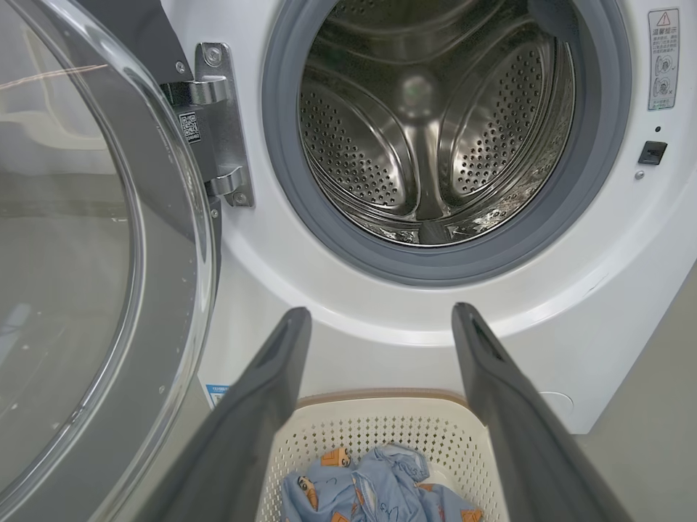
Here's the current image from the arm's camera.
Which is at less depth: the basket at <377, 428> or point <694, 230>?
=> Pretty sure it's point <694, 230>.
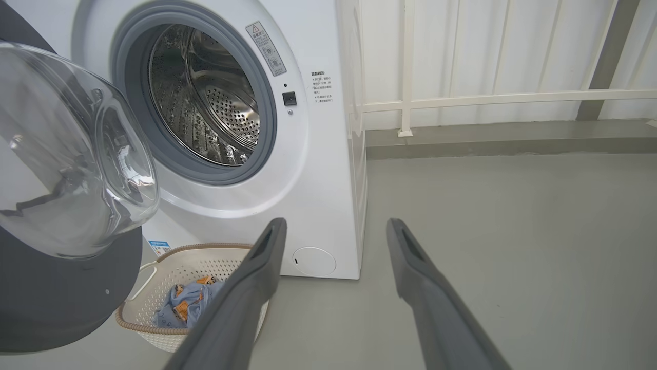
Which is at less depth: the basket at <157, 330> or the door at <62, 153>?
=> Pretty sure it's the door.
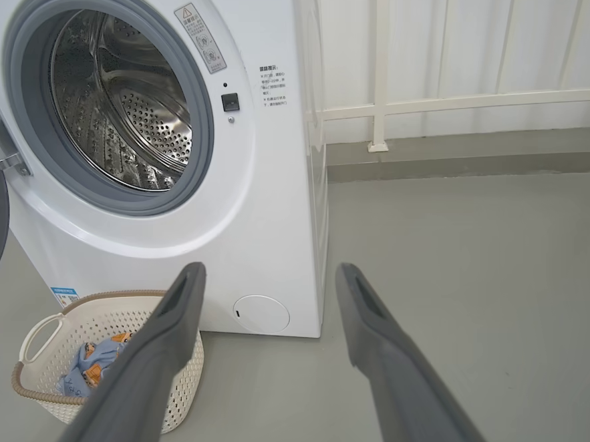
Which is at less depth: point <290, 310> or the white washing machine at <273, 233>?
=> Pretty sure it's the white washing machine at <273, 233>.
